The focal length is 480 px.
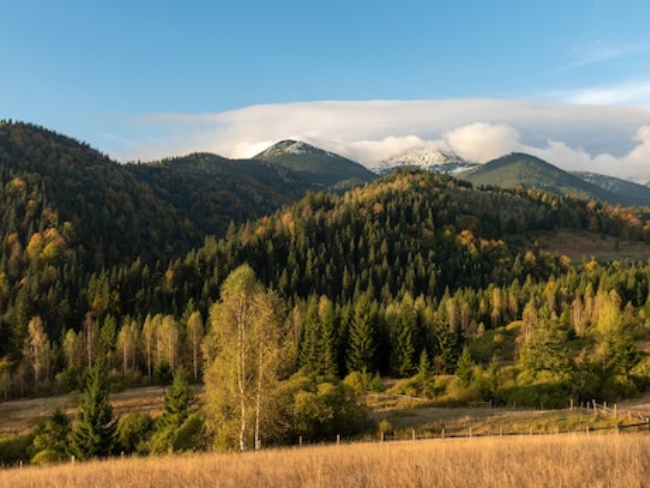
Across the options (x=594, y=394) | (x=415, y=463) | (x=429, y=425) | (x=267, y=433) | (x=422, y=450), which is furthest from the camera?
(x=594, y=394)

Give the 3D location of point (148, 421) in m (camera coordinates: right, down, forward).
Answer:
(-16.12, 16.28, 43.26)

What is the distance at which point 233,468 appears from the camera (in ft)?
32.6

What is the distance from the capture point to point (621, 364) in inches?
2224

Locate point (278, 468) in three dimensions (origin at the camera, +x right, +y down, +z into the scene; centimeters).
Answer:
(-97, 470, 982)

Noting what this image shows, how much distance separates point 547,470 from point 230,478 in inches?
211

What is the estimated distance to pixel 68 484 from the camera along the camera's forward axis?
29.2 feet

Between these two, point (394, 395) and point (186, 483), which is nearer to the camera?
point (186, 483)

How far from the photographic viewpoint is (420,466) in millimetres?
8832

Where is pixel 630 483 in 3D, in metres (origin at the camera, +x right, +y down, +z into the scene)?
(4.05, 3.18, 6.28)

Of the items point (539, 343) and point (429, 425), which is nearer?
point (429, 425)

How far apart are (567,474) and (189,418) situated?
35.0 meters

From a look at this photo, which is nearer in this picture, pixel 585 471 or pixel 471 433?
pixel 585 471

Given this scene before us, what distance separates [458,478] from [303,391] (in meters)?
33.8

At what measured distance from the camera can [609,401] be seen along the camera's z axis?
2051 inches

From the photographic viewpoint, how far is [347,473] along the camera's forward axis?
8815mm

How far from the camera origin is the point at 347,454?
41.4 feet

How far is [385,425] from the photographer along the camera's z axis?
1504 inches

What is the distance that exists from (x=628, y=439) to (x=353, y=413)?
1164 inches

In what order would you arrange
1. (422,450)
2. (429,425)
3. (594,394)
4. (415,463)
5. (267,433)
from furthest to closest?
(594,394), (429,425), (267,433), (422,450), (415,463)

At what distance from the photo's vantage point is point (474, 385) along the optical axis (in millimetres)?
58336

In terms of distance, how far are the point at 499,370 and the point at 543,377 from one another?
1143 cm

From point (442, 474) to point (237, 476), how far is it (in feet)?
12.5
